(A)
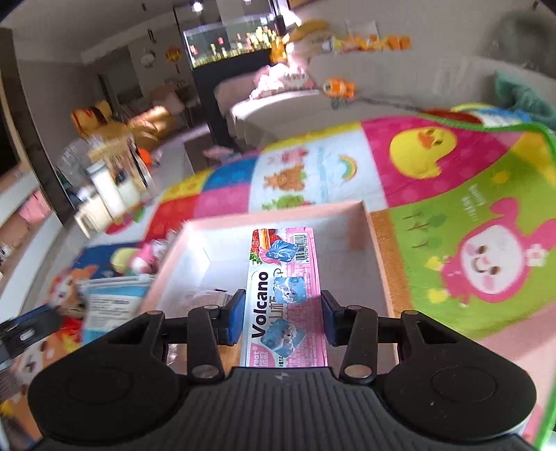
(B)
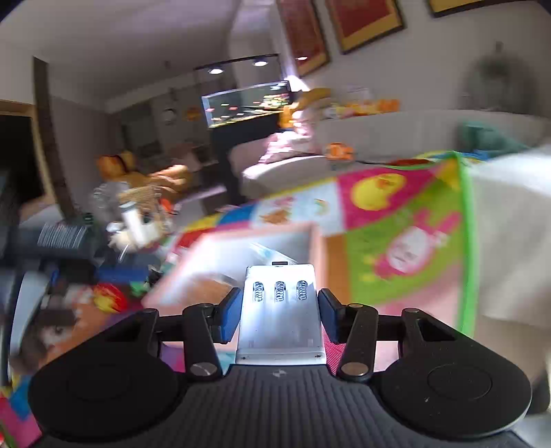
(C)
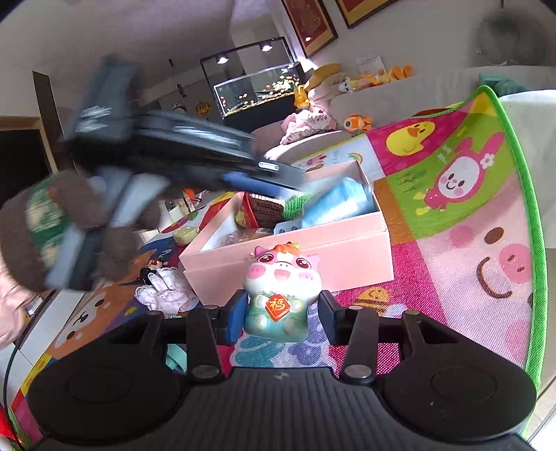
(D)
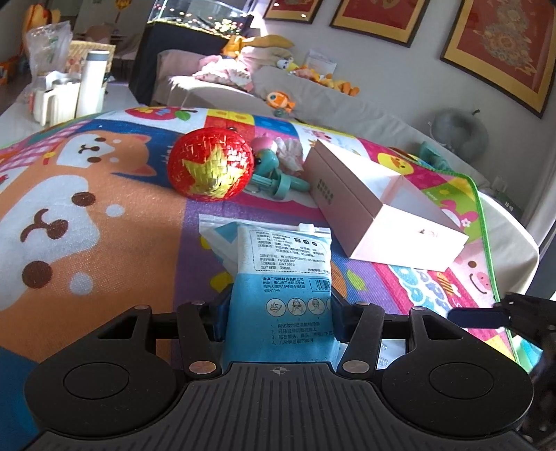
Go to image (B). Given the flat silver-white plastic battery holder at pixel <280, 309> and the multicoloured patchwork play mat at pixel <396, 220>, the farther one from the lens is the multicoloured patchwork play mat.
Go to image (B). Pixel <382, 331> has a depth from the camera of 3.3 inches.
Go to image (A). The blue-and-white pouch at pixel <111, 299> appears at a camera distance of 7.7 inches.
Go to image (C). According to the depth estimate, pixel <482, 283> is 6.0 inches from the camera.
